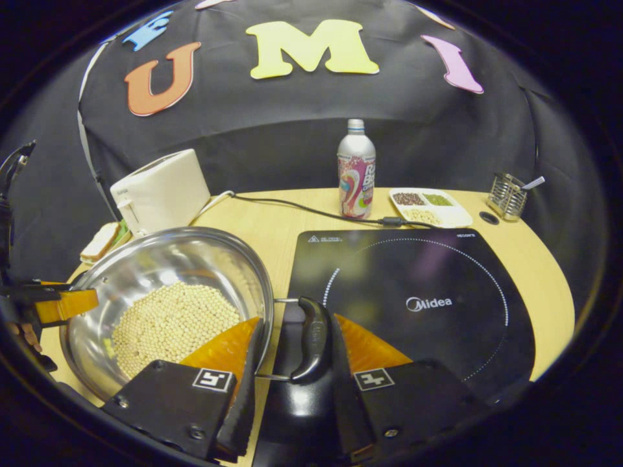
**Question:** What's the camera depth reading for the induction cooktop at (414, 298)? No need to be exact. Say it as you would aloud.
**Answer:** seven inches

**Question:** Which of the tabletop at (264, 226) and the point at (387, 128) is the camera farther from?
**Answer:** the point at (387, 128)

**Question:** depth of the point at (200, 264)
No need to be exact. Say it as you would aloud.
**Answer:** nine inches

**Question:** Please report the distance between the lens and the point at (374, 97). No need to be exact. Say it as you would aloud.
**Answer:** seventeen inches

**Question:** Of the point at (191, 318) and the point at (298, 86), which one is farther from the camera?
**Answer:** the point at (298, 86)

**Question:** Compute the depth of the point at (293, 286) in camera coordinates. No need to be exact. Say it as you would aloud.
**Answer:** eight inches

**Question:** I want to know how far the point at (329, 283) is from the camera. No need to be exact. Say it as you would aloud.
**Answer:** eight inches

